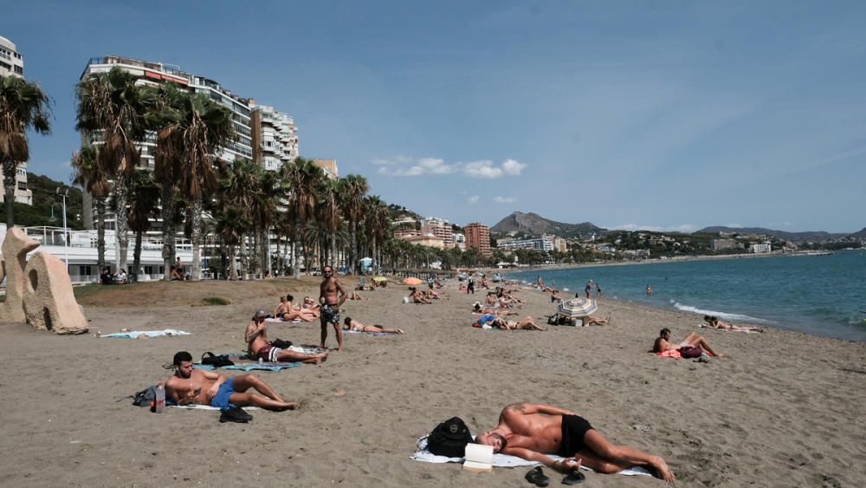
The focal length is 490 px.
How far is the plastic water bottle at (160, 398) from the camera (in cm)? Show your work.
Endpoints: (159, 383), (159, 413)
Actual span ≈ 34.6 cm
Span in pixels = 413 − 383 = 30 px
Depth = focal length × actual span ÷ span in pixels = 490 × 34.6 ÷ 30 = 565.1 cm
